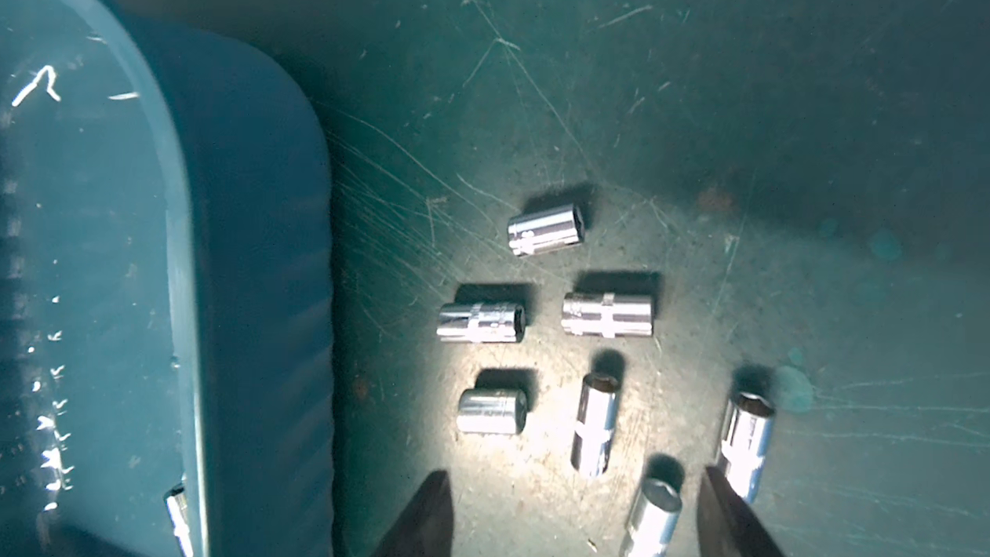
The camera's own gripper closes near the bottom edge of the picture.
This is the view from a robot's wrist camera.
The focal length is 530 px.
The forward distance from the fingertips along the approach axis to the loose sockets seen at (607, 315) is 62 millimeters.
The arm's lateral step to align the jaws with the loose sockets seen at (607, 315) is 12 millimeters right.
